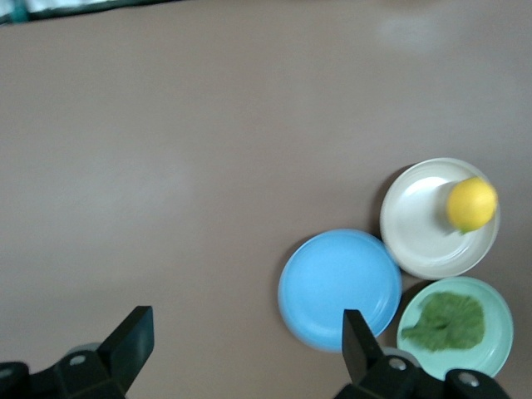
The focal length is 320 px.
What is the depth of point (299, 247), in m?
0.541
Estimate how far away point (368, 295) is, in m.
0.539
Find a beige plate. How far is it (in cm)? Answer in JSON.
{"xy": [416, 241], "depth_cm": 53.9}
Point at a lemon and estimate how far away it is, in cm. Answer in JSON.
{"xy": [471, 204], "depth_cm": 49.1}
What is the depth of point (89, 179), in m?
0.521
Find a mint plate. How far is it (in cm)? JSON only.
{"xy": [499, 319], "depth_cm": 54.3}
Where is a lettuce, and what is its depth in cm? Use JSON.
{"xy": [446, 321], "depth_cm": 54.3}
